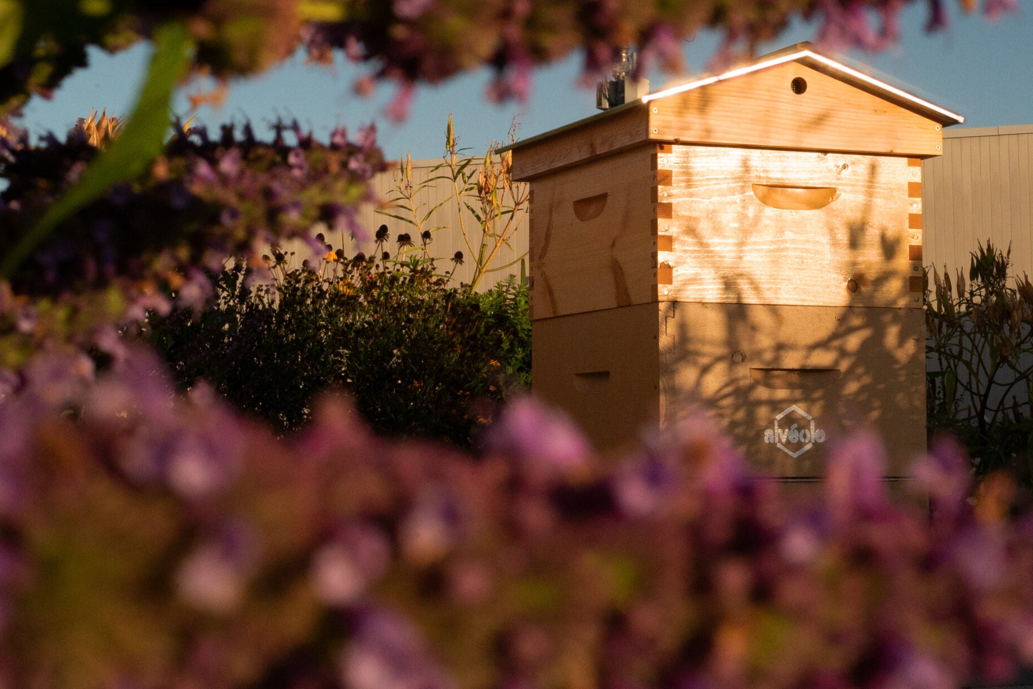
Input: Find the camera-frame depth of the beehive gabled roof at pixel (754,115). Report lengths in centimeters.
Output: The camera is 261.3 cm from the beehive gabled roof at pixel (754,115).
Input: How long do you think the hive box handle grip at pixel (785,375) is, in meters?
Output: Roughly 0.129 m at its longest.
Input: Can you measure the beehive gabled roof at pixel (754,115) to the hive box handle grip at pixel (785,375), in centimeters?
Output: They're about 39.6 cm apart.
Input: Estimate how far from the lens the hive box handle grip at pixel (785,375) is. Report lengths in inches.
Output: Looks like 104.1 in.
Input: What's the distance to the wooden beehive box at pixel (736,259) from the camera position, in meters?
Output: Close to 2.601 m.
